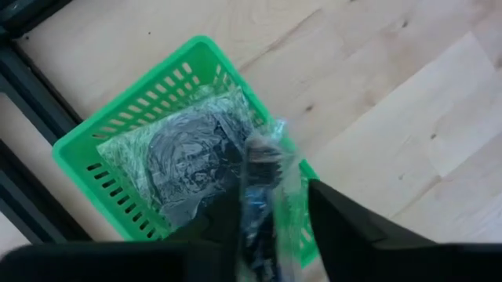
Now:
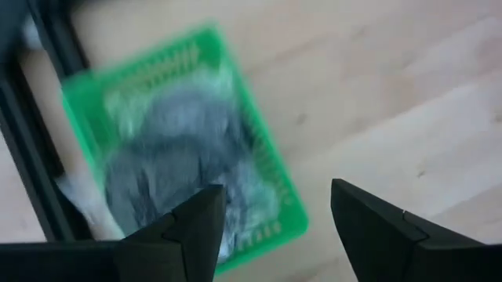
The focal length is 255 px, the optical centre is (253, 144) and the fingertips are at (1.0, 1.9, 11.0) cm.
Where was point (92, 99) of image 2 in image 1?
[87, 149]
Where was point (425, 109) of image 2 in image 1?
[429, 70]
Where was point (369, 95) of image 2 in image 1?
[372, 67]
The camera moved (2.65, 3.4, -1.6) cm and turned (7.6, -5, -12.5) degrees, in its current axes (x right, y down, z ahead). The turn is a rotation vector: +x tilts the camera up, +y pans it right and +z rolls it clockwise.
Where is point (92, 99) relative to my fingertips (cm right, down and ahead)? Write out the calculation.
Same point in image 1: (87, 149)
Lens distortion: small
Without the rotation = (87, 149) rotated by (-7.6, 5, 12.5) degrees = (116, 150)
Shift in y = 150 - 99 = 51 px
Pixels from centre = 150 - 144 = 6 px
Depth = (focal length × move down - pixels from centre × move ahead) / shift = (255 × 3.4 - 6 × (-1.6)) / 51 = (867 - (-9.6)) / 51 = 876.6 / 51 = 17.2 cm
Right of the camera = (x - centre x) × depth / focal length = (92 - 253) × 17.2 / 255 = -10.9 cm
Down from the camera = (y - centre y) × depth / focal length = (99 - 144) × 17.2 / 255 = -3.0 cm
Offset = (right, down, depth) - fingertips = (-10.9, -3.0, 17.2) - (1.0, 1.9, 11.0) = (-11.9, -4.9, 6.2) cm
Would closing now pinch that exact spot? no
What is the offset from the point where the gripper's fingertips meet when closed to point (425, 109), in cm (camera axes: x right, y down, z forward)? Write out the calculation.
Same point in image 1: (429, 70)
Lens distortion: small
Without the rotation = (429, 70) rotated by (-7.6, 5, 12.5) degrees = (469, 145)
Shift in x = 469 - 425 = 44 px
Pixels from centre = 469 - 253 = 216 px
Depth = (focal length × move right - pixels from centre × move ahead) / shift = (255 × 2.65 - 216 × (-1.6)) / 44 = (675.75 - (-345.6)) / 44 = 1021.35 / 44 = 23.2 cm
Right of the camera ≈ 15.9 cm
Down from the camera ≈ -3.2 cm
Offset = (right, down, depth) - fingertips = (15.9, -3.2, 23.2) - (1.0, 1.9, 11.0) = (14.9, -5.1, 12.2) cm
Would closing now pinch that exact spot? no
